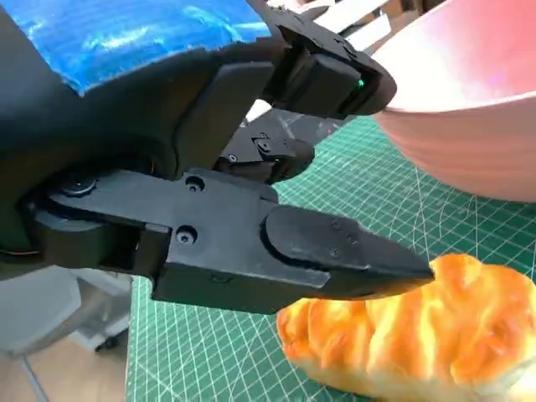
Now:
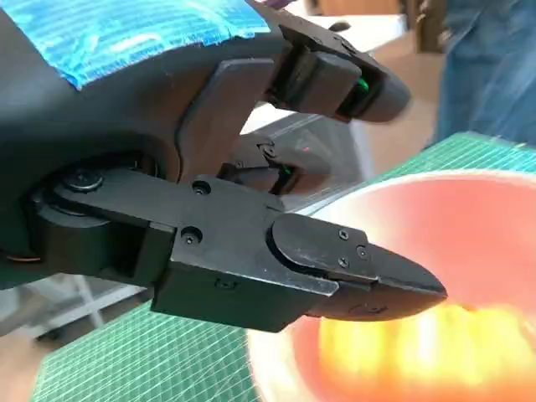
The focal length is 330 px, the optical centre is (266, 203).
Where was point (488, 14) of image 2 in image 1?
out of view
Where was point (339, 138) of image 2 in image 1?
hidden
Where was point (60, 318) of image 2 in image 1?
[116, 326]
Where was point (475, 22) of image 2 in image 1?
out of view
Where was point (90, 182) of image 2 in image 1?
on the gripper
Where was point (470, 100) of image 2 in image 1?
hidden
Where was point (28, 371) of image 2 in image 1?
[94, 377]
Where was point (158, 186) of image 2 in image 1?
on the gripper
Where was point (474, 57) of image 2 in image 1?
out of view
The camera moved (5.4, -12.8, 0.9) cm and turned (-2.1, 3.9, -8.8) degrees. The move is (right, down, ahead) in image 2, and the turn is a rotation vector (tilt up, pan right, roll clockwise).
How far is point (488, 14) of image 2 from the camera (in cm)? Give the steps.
Same point in image 1: out of view, so can't triangulate
Depth ~ 69.2 cm
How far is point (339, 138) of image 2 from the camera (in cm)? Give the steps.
Same point in image 1: hidden, so can't triangulate
Depth ~ 119.1 cm
